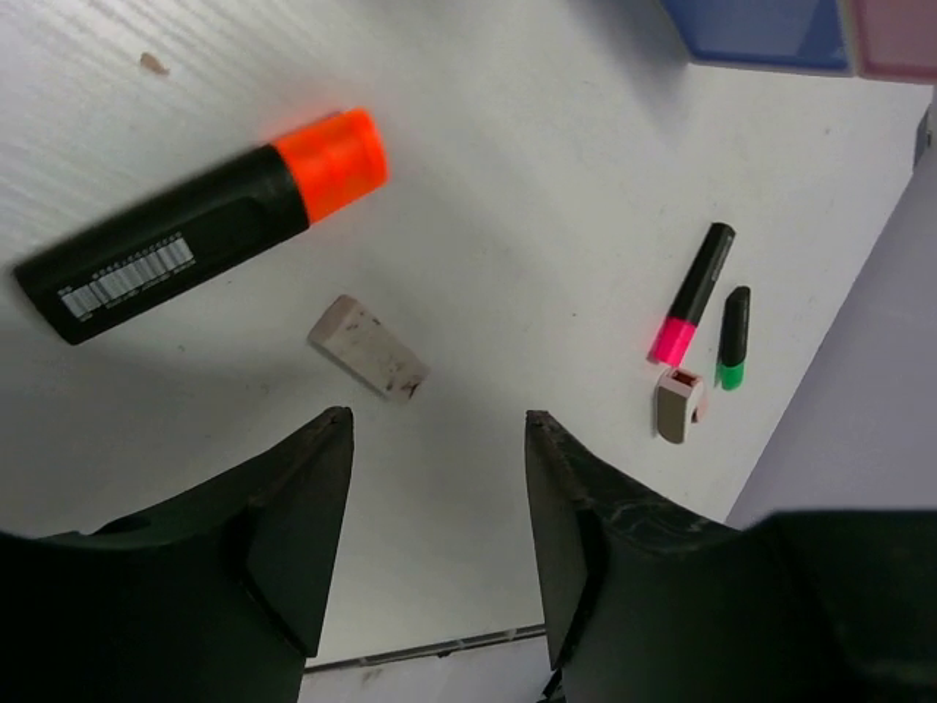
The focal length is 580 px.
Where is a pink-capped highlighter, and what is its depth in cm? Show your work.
Location: (678, 330)
Opposite edges: (663, 362), (726, 225)
Apparent span = √((726 − 663)² + (362 − 225)²) = 151 px
Actual span ≈ 10.4 cm
Distance from the camera = focal length × actual span ÷ apparent span = 580 × 10.4 ÷ 151 = 39.9 cm
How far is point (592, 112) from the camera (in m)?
0.268
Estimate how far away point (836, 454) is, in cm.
77.6
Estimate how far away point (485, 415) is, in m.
0.305
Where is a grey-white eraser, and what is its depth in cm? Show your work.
Location: (353, 337)
Opposite edges: (353, 374), (386, 329)
Apparent span = √((386 − 353)² + (374 − 329)²) = 56 px
Actual span ≈ 2.1 cm
Distance from the camera = focal length × actual span ÷ apparent span = 580 × 2.1 ÷ 56 = 21.8 cm
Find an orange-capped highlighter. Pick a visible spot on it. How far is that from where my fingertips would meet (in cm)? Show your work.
Where the fingertips would meet: pixel (436, 422), depth ≈ 14.9 cm
Orange-capped highlighter: pixel (226, 216), depth ≈ 15.8 cm
Ahead = object depth − fingertip depth = 15.8 − 14.9 = 0.9 cm
Right of the fingertips ≈ -5.9 cm
Down from the fingertips ≈ -5.6 cm
Distance = √(ahead² + right² + down²) = √(0.9² + (-5.9)² + (-5.6)²) = 8.2 cm
